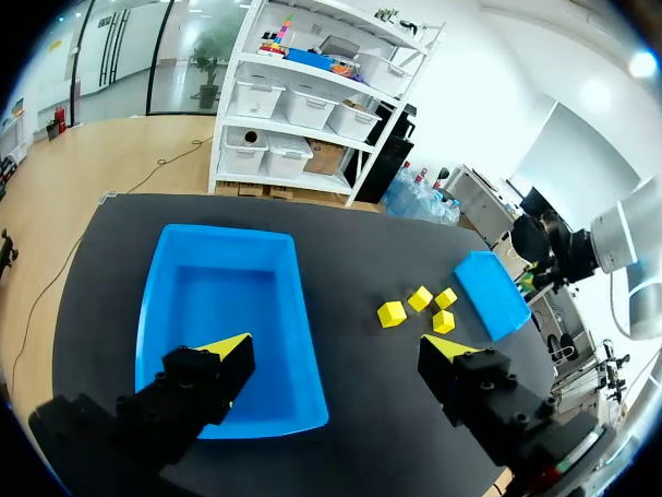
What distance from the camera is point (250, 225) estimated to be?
0.378 metres

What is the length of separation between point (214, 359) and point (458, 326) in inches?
18.42

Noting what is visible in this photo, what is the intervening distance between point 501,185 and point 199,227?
370.5cm

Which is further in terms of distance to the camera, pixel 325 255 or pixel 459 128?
pixel 459 128

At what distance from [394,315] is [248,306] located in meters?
0.211

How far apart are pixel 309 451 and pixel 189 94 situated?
9.958 feet

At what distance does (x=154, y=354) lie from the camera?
0.163 m

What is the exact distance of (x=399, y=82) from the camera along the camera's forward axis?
46.25 inches

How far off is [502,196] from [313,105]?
2266 mm

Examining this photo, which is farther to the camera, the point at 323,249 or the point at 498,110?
the point at 498,110

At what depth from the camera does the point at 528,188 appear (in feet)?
7.654

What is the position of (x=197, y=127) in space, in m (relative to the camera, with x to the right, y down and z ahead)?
(-1.438, -1.312, 1.925)

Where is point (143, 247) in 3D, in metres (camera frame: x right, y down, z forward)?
(-0.285, -0.004, 0.263)

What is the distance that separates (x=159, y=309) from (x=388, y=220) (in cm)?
52.1

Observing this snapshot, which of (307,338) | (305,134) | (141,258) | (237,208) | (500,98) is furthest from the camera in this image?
(500,98)

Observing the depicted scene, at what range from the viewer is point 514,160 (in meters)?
2.409

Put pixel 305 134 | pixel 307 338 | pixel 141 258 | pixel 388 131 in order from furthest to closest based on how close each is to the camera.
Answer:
pixel 388 131, pixel 305 134, pixel 141 258, pixel 307 338

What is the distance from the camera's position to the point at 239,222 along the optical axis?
1.224ft

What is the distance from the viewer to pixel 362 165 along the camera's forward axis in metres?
1.718

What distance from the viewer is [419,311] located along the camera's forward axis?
1.280 ft

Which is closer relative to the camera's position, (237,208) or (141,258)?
(141,258)

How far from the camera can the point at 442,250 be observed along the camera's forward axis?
0.581 metres

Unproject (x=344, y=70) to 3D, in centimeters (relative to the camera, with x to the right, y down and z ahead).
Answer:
(7.5, -112.1, 112.8)
